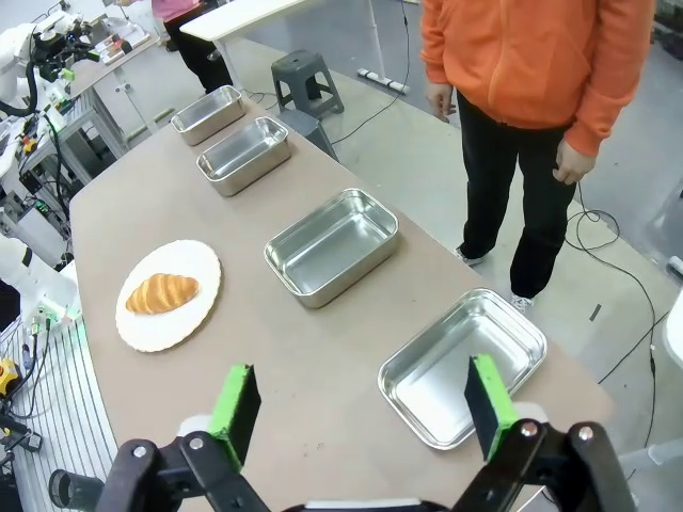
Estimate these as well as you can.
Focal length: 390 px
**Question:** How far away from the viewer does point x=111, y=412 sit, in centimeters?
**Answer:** 52.3 centimeters

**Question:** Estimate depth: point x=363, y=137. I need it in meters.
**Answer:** 2.208 meters

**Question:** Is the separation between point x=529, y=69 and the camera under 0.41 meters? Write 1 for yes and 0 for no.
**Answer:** 0

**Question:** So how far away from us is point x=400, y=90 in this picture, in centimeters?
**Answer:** 234.3 centimeters

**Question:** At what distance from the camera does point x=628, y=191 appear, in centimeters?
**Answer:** 153.2 centimeters

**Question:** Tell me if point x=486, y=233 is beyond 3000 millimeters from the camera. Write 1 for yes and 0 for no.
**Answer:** 0

